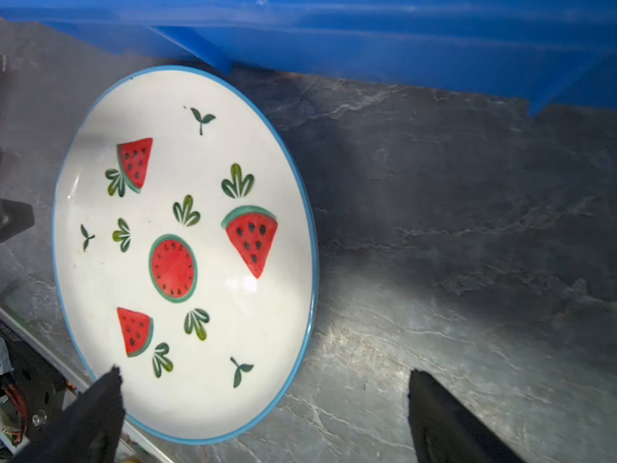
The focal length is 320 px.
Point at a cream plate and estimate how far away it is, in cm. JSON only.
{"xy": [186, 243], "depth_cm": 19.2}
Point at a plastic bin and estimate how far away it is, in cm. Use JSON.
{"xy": [589, 27], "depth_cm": 5.9}
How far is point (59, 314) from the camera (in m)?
0.294
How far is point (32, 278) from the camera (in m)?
0.314
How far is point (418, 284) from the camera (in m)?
0.159
